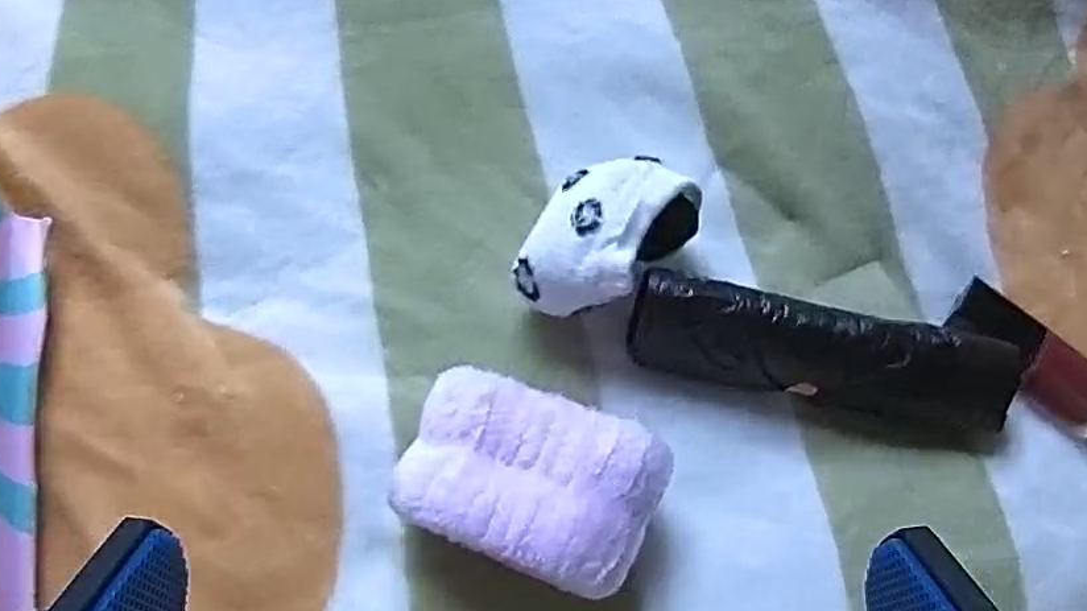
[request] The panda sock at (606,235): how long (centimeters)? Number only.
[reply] 5.8
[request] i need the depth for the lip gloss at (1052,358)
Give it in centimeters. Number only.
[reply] 25.3
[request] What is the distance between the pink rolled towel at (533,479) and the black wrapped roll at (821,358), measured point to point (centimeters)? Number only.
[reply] 10.1
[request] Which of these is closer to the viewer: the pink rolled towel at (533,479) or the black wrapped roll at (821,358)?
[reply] pink rolled towel
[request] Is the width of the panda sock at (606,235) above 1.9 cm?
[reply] yes
